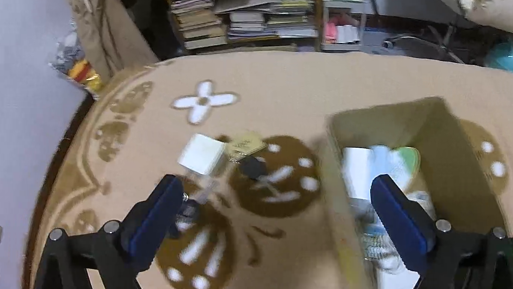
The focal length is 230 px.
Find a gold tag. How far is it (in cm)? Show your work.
Position in the image: (247, 142)
Edge pixels: (226, 154), (260, 137)
Size in pixels = √((260 − 226)² + (154 − 137)²) = 38 px
Physical size ≈ 5.2 cm
Depth = focal length × physical size / size in pixels = 230 × 5.2 / 38 = 31.5 cm
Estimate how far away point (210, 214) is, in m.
0.260
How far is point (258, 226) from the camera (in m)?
0.251
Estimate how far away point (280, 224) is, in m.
0.251
